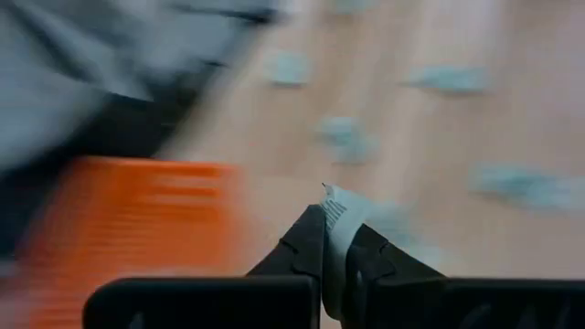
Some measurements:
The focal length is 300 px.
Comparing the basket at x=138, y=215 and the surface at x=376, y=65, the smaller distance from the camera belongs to the basket at x=138, y=215.
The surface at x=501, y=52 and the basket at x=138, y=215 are 36.7 cm apart.
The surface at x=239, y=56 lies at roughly 36.8 cm from the camera.
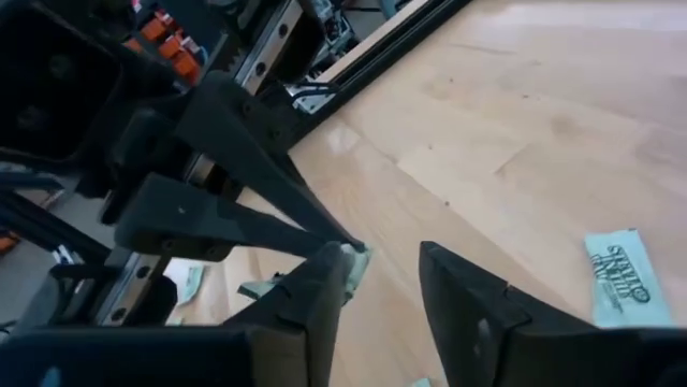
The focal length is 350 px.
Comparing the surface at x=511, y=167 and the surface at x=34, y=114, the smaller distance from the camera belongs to the surface at x=34, y=114.
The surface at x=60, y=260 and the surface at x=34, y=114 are 48.1 cm apart.
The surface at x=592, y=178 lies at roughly 23.8 cm from the camera.
